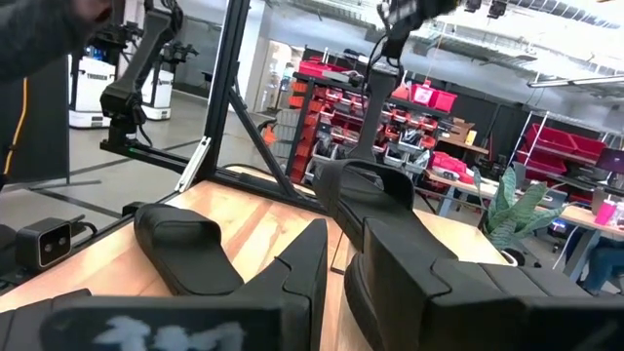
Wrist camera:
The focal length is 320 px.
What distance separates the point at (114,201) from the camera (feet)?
About 7 feet from the camera.

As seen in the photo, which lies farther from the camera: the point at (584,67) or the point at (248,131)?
The point at (584,67) is the more distant one.

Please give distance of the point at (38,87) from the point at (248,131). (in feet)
approx 7 feet

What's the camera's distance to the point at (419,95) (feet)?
About 7 feet from the camera.

